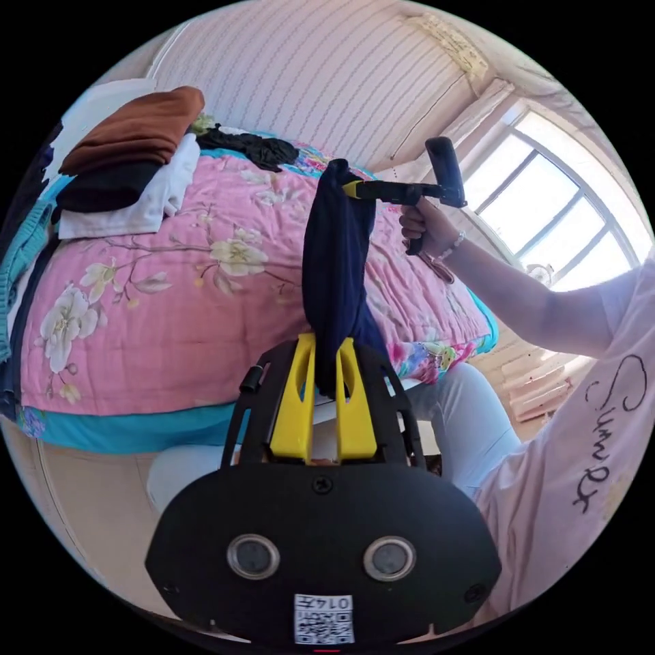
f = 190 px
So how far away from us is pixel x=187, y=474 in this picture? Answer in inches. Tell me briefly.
The range from the camera to pixel x=187, y=474 is 6.6 inches.
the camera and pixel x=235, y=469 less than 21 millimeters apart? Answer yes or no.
no
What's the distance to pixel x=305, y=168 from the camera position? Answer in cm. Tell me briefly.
Pixel x=305, y=168 appears at a camera distance of 80.7 centimeters.
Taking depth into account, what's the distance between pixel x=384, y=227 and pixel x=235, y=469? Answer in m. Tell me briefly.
As the crow flies, pixel x=384, y=227 to pixel x=235, y=469 is 0.904 meters.
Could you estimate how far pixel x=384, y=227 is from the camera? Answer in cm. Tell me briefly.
The z-distance from the camera to pixel x=384, y=227 is 74.5 centimeters.
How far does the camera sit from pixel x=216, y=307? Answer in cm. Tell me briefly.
Looking through the camera, pixel x=216, y=307 is about 25.0 centimeters away.
